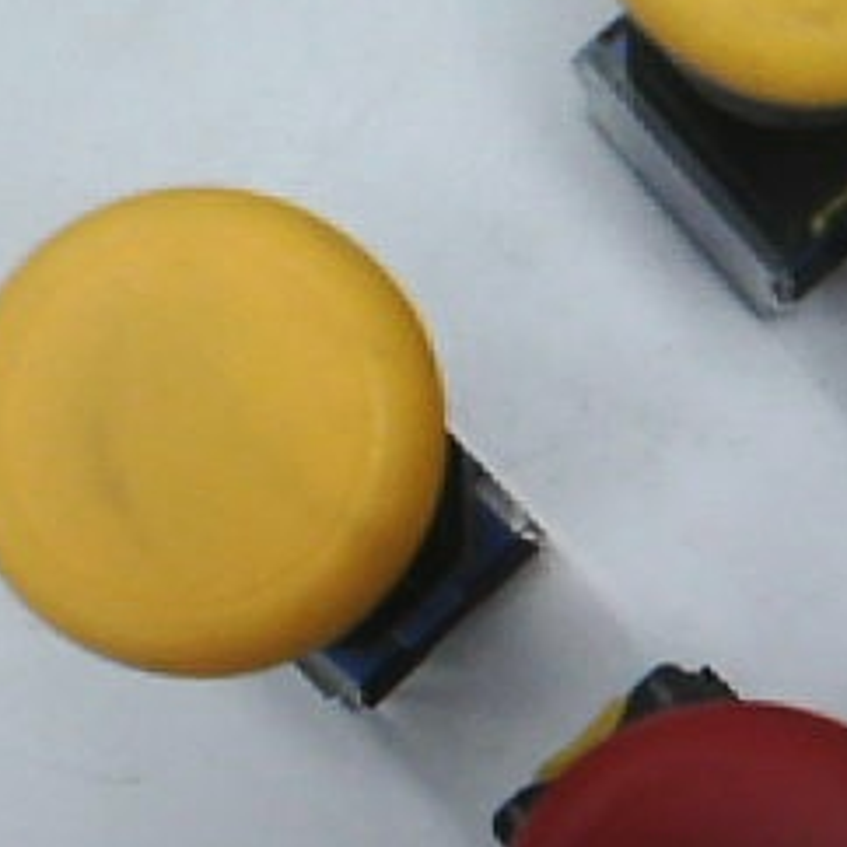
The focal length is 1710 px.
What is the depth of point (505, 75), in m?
0.208
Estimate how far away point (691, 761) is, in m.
0.128
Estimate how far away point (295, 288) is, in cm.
13.1
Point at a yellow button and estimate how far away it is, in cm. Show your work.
Location: (204, 421)
Endpoints: (204, 190), (204, 673)
Size in pixels = 673 - 190 = 483 px
Physical size ≈ 3.7 cm
Distance = focal length · physical size / size in pixels = 1710 · 3.7 / 483 = 13.1 cm
